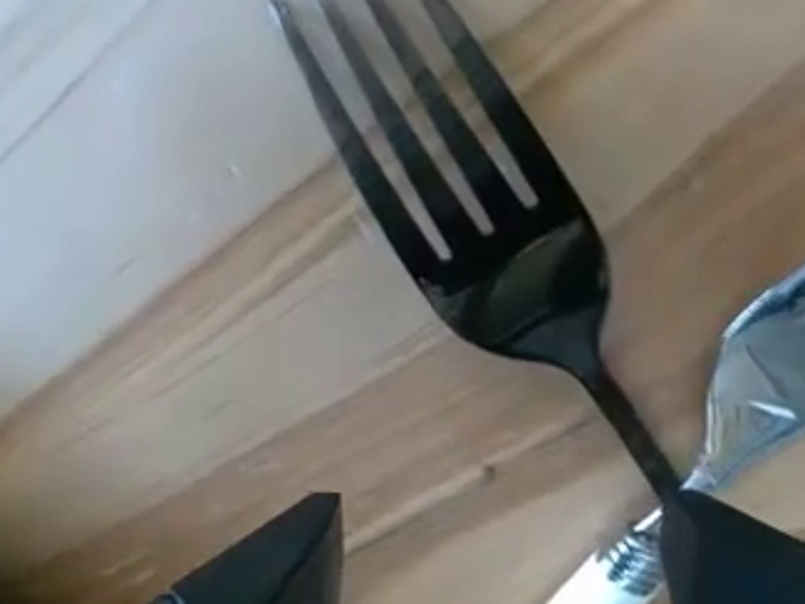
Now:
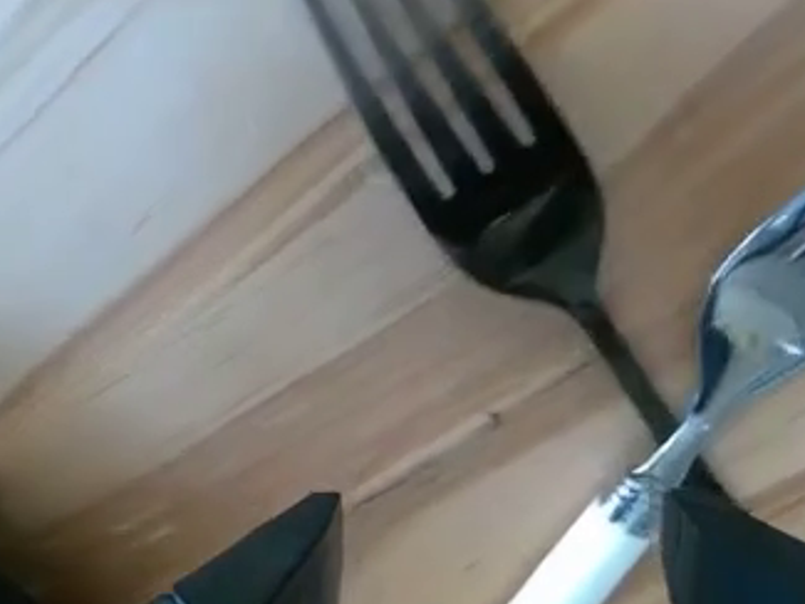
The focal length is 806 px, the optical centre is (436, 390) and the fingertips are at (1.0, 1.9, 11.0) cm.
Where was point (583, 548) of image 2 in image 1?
[582, 598]
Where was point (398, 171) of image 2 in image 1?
[385, 228]
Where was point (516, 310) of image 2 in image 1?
[512, 368]
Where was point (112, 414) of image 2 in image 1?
[93, 460]
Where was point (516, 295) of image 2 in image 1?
[513, 356]
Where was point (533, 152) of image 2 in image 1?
[533, 212]
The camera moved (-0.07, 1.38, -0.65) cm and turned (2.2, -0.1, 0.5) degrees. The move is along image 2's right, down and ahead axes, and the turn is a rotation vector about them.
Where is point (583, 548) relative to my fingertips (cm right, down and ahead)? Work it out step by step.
In image 1: (582, 598)
Lens distortion: small
Without the rotation = (582, 598) rotated by (-2.2, 0.1, -0.5) degrees = (587, 630)
Parallax in y = 630 - 548 = 82 px
Pixels from centre = 630 - 390 = 240 px
Depth = (focal length * move down - pixels from centre * move ahead) / parallax = (806 * 1.38 - 240 * (-0.65)) / 82 = (1112.28 - (-156)) / 82 = 1268.28 / 82 = 15.5 cm
Right of the camera = (x - centre x) * depth / focal length = (583 - 436) * 15.5 / 806 = 2.8 cm
Down from the camera = (y - centre y) * depth / focal length = (548 - 390) * 15.5 / 806 = 3.0 cm
From the fingertips = (right, down, depth) - fingertips = (2.8, 3.0, 15.5) - (1.0, 1.9, 11.0) = (1.8, 1.1, 4.5) cm
Would closing now pinch that exact spot? no
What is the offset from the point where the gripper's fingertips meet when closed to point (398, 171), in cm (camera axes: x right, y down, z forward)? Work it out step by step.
In image 1: (385, 228)
Lens distortion: small
Without the rotation = (385, 228) rotated by (-2.2, 0.1, -0.5) degrees = (385, 260)
Parallax in y = 260 - 171 = 89 px
Pixels from centre = 260 - 390 = -130 px
Depth = (focal length * move down - pixels from centre * move ahead) / parallax = (806 * 1.38 - (-130) * (-0.65)) / 89 = (1112.28 - 84.5) / 89 = 1027.78 / 89 = 11.5 cm
Right of the camera = (x - centre x) * depth / focal length = (398 - 436) * 11.5 / 806 = -0.5 cm
Down from the camera = (y - centre y) * depth / focal length = (171 - 390) * 11.5 / 806 = -3.1 cm
From the fingertips = (right, down, depth) - fingertips = (-0.5, -3.1, 11.5) - (1.0, 1.9, 11.0) = (-1.5, -5.0, 0.5) cm
Would closing now pinch that exact spot? no
